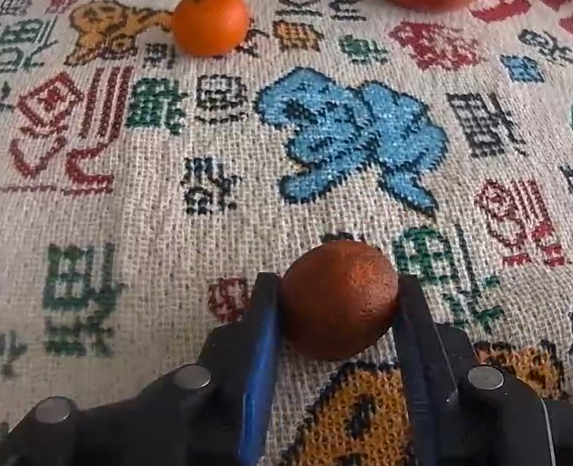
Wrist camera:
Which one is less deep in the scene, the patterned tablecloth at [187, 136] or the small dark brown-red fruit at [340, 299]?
small dark brown-red fruit
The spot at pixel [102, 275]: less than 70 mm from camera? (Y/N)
N.
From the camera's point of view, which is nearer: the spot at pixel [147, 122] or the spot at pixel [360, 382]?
spot at pixel [360, 382]
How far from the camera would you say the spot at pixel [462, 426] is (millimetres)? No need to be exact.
71
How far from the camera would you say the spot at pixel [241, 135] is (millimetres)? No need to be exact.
169
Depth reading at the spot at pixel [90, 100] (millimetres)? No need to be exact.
177
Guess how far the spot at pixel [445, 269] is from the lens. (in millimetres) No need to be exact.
146
